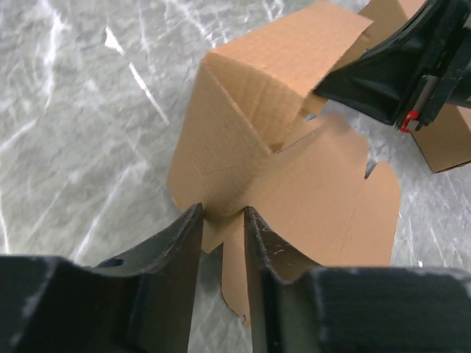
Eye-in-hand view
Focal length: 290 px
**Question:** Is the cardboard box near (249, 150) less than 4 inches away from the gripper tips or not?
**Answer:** Yes

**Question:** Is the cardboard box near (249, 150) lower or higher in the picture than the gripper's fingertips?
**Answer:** Higher

